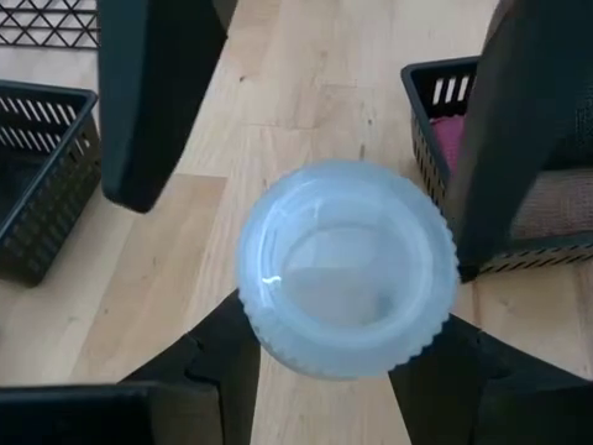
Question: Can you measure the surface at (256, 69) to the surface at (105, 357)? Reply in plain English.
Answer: Taking depth into account, the surface at (256, 69) and the surface at (105, 357) are 22.1 centimeters apart.

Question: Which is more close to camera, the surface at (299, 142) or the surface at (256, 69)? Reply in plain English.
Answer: Between the surface at (299, 142) and the surface at (256, 69), the one more in the foreground is the surface at (299, 142).

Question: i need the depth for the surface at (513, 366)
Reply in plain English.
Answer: The surface at (513, 366) sits 6.3 centimeters from the camera.

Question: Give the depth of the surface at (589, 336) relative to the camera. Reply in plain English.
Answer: The distance from the camera to the surface at (589, 336) is 18.6 centimeters.

